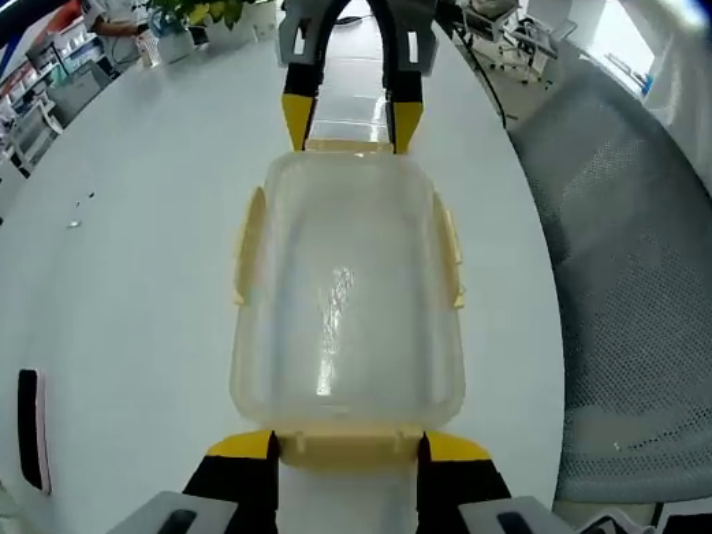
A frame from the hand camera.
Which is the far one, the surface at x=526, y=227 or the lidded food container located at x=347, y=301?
surface at x=526, y=227
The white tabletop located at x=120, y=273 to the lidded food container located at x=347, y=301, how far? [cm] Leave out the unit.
24.1
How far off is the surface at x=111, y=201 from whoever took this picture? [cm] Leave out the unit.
28.2
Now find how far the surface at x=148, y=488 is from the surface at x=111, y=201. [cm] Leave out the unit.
35.0
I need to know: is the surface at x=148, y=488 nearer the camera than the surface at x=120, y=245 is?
yes
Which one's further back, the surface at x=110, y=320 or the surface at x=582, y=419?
surface at x=110, y=320
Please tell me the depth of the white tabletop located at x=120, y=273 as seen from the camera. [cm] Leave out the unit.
22.7
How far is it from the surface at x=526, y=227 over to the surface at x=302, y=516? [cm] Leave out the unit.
31.6
